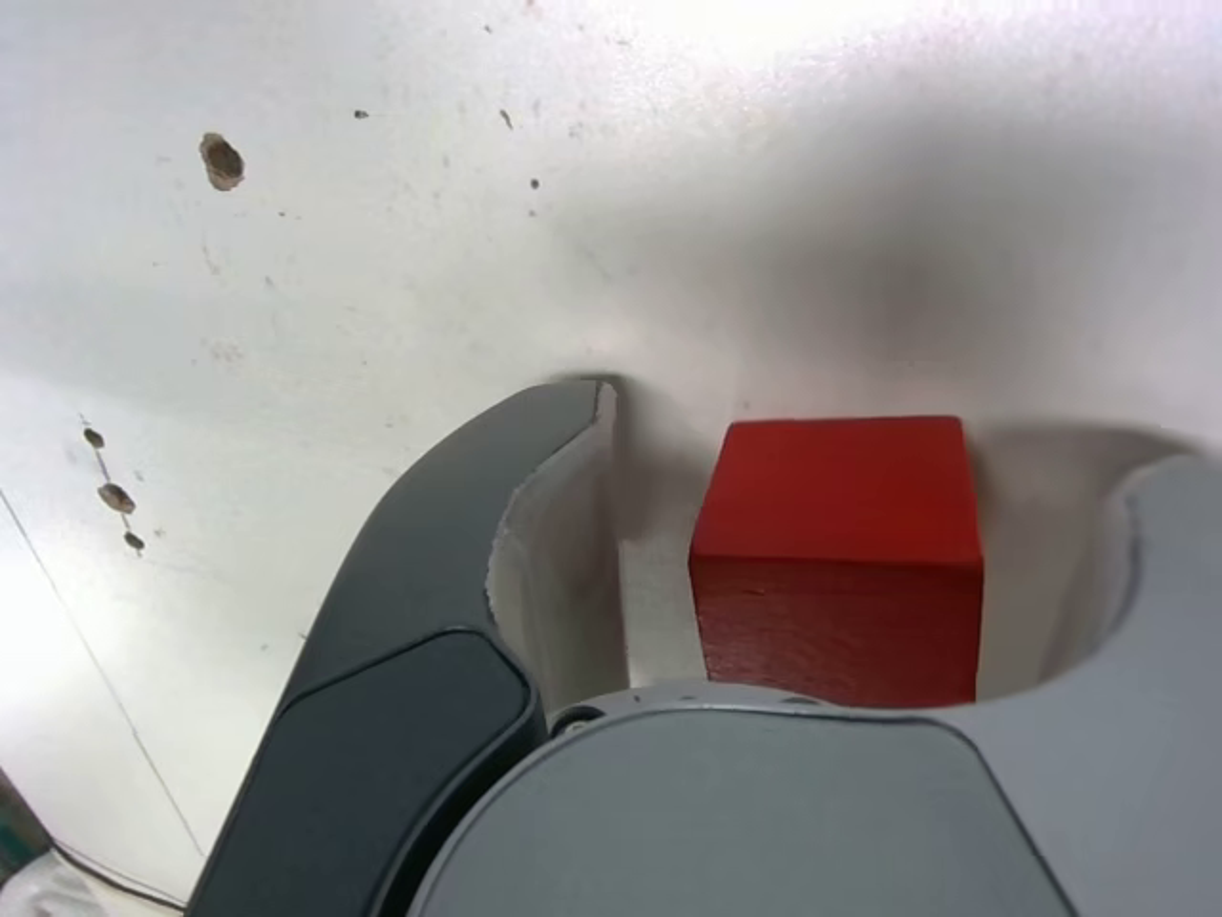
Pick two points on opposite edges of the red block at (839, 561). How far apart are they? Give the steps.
True span ≈ 4.1 cm
Edge pixels: (690, 561), (982, 561)
Span in the image = 982 - 690 = 292 px
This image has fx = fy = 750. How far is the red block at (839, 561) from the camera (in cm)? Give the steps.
Distance = focal length · true span / span in the image = 750 · 4.1 / 292 = 10.5 cm
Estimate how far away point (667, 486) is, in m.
0.15
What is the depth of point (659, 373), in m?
0.14
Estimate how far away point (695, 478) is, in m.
0.15
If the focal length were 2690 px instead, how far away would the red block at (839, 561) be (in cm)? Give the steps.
Distance = focal length · true span / span in the image = 2690 · 4.1 / 292 = 37.8 cm
